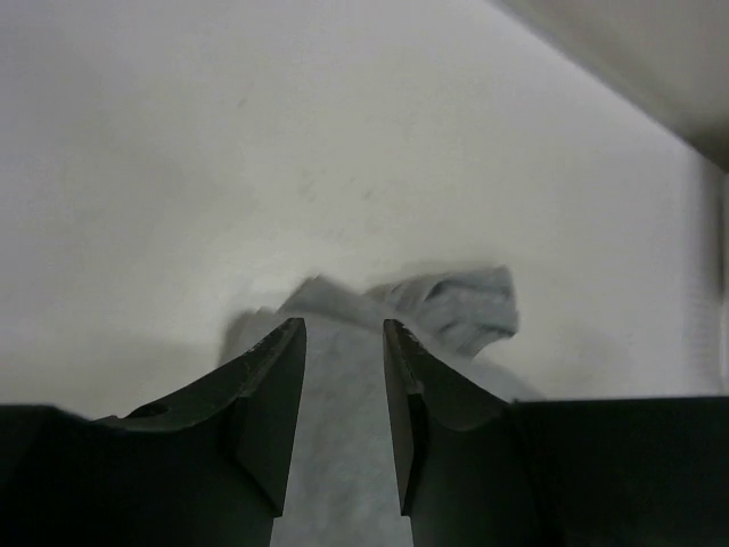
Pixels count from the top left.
1. How much distance separates the camera from pixel <582, 258>? A rough figure will do.
386 mm
2. How far does the camera sit from pixel <386, 417>? A rough figure will do.
243 mm
3. I wonder if pixel <257, 188> is further away from the camera than pixel <547, 260>. Answer yes or no.
no
4. Looking at this photo, is pixel <531, 356> or pixel <283, 312> farther from where the picture was taken?
pixel <531, 356>
5. Quick one: depth of pixel <140, 231>? A rough figure will do.
215 mm
6. For the log: distance between pixel <283, 312> and pixel <582, 258>? A rough figure will do.
280 mm
